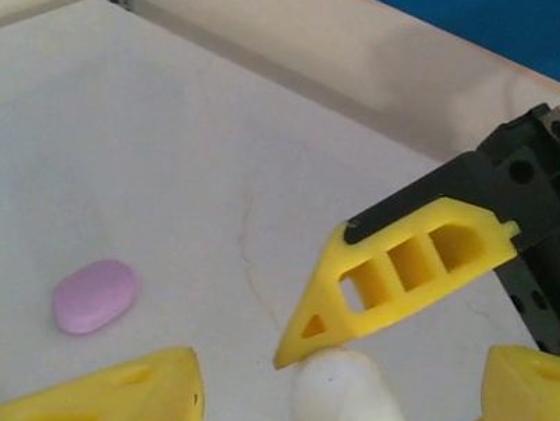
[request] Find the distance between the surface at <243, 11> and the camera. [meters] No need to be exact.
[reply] About 0.76 m.
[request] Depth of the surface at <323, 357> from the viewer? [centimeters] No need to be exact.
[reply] About 12 cm.
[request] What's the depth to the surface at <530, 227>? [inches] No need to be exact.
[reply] About 5 in.
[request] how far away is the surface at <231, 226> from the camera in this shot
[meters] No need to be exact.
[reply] About 0.51 m.
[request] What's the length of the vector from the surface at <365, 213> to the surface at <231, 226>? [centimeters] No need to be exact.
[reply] About 39 cm.
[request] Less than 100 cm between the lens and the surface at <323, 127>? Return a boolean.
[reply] True
